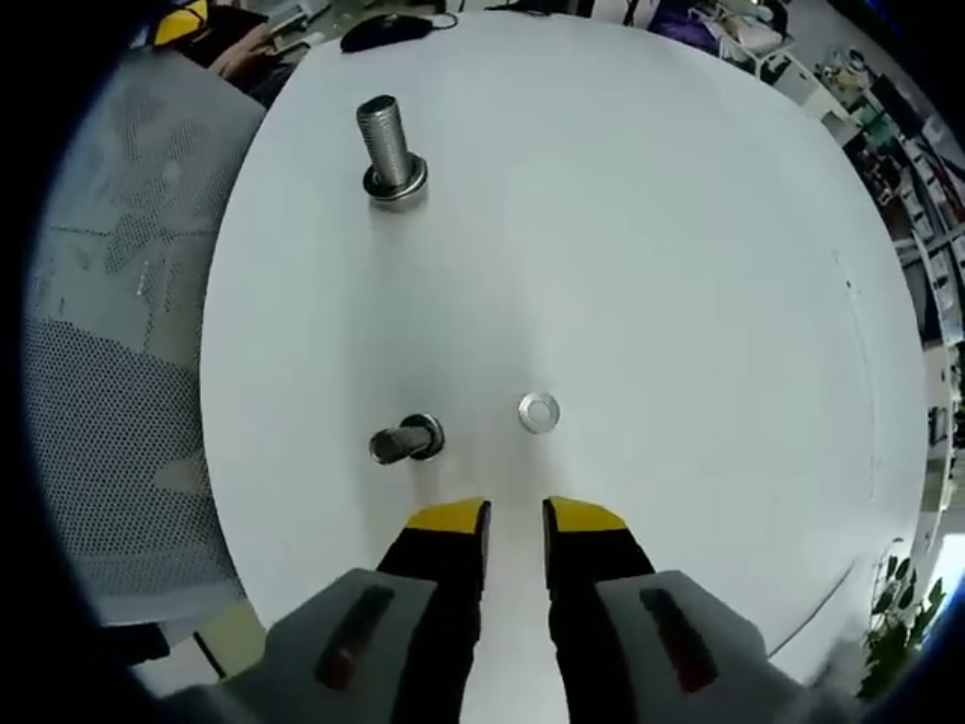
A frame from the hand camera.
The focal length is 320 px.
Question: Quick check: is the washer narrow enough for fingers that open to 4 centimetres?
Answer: Yes

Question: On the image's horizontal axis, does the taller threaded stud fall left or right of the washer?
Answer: Left

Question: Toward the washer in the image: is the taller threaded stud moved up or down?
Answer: Down

